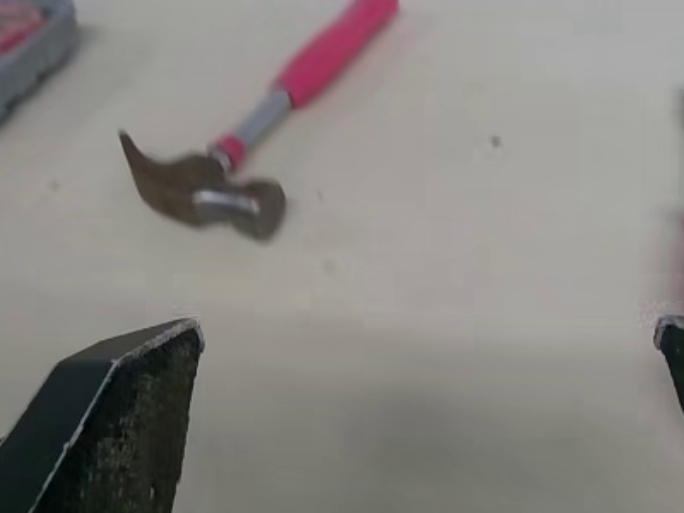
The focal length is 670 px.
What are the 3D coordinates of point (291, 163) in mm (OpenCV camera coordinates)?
(-19, -34, 251)

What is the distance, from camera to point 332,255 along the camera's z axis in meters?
0.214

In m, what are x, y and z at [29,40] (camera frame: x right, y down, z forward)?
(-0.140, -0.097, 0.312)

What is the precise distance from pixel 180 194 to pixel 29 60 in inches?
5.07

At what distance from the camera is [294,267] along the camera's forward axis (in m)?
0.211

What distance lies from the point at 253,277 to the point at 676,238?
0.425ft

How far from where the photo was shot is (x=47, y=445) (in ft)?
0.205

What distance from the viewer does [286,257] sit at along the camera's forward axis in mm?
215

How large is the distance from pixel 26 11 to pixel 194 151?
0.455 ft

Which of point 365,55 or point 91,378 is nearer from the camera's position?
point 91,378

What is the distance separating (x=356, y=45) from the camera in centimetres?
30.8

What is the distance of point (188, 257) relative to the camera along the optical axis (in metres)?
0.219

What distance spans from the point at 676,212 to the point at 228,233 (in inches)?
5.70

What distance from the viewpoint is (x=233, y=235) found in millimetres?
226

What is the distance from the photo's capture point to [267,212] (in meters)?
0.224

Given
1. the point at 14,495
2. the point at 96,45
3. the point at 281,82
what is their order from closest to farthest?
the point at 14,495
the point at 281,82
the point at 96,45

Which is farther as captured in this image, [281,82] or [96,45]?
[96,45]
